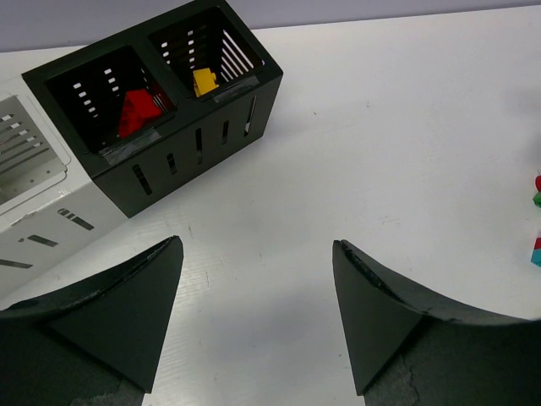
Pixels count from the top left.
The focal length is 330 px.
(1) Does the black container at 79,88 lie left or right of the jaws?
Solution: For the black container, it's left.
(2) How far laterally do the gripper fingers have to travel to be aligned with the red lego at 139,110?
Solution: For the red lego at 139,110: 119 mm left.
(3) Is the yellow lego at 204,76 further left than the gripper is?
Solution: Yes.
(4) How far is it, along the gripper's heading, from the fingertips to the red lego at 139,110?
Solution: 184 mm along the approach axis.
